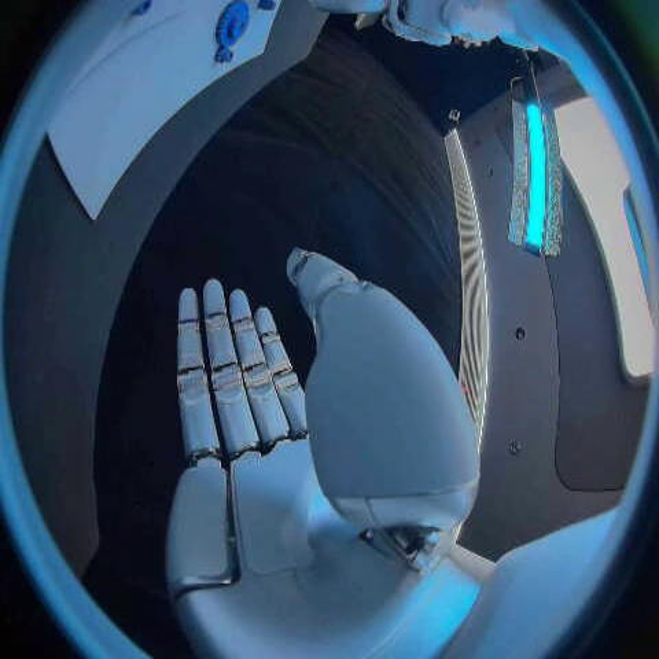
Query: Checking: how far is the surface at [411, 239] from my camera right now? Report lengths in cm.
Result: 92.5 cm
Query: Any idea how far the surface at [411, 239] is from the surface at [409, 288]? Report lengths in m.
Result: 0.240 m
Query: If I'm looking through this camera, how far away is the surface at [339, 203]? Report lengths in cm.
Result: 73.6 cm
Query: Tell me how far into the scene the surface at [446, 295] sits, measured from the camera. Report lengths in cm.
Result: 105.8 cm
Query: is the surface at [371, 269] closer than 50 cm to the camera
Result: nope
